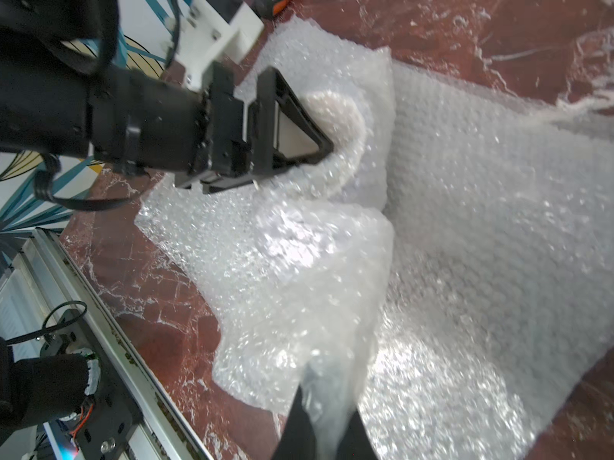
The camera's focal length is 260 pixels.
In this picture, how far from the camera is the spot at pixel [183, 383], in centimetres? Answer in JSON.
Answer: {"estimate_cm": 28.6}
From the spot at pixel [50, 58], how far is the spot at pixel [183, 383], in centimetres? Answer in JSON.
Answer: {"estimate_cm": 27.8}
Estimate the distance between the camera and the spot at pixel [609, 114]. Measure in centimetres. Answer in JSON.
Answer: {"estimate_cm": 18.9}
Guess how far the spot at pixel [439, 55] is from the lens. Measure in centimetres. Answer in JSON.
Answer: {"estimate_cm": 26.0}
